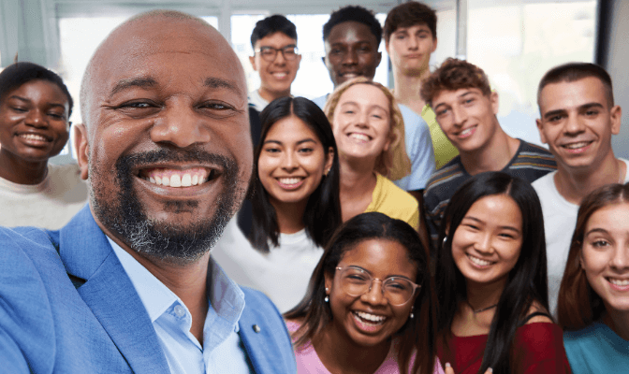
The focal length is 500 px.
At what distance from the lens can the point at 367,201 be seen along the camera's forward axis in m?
2.24

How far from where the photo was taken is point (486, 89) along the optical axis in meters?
2.36

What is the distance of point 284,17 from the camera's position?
2385 millimetres

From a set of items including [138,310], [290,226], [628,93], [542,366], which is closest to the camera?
[138,310]

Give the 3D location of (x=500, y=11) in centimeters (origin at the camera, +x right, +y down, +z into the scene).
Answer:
(99, -94, 268)

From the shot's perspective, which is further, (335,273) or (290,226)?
(290,226)

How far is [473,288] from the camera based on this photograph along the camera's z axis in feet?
6.56

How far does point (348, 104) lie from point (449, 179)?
60cm

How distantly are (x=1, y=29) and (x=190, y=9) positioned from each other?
84cm

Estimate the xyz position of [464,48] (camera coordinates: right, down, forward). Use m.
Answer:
(0.77, -0.71, 2.55)

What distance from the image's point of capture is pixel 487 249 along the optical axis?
6.25ft

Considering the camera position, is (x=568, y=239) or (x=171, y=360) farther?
(x=568, y=239)

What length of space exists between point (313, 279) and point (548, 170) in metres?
1.29

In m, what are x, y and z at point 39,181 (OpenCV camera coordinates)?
(-1.17, -0.02, 2.13)

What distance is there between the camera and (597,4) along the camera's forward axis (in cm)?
282

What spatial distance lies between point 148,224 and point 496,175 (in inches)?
61.3

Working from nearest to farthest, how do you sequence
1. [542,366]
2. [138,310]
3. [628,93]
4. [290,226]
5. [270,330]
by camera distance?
1. [138,310]
2. [270,330]
3. [542,366]
4. [290,226]
5. [628,93]

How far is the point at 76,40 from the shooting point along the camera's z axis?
2.24 m

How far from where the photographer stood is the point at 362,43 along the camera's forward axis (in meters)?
2.44

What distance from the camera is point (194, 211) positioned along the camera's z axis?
885mm

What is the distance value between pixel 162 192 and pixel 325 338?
3.80ft

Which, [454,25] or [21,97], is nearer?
[21,97]

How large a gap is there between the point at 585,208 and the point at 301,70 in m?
1.37
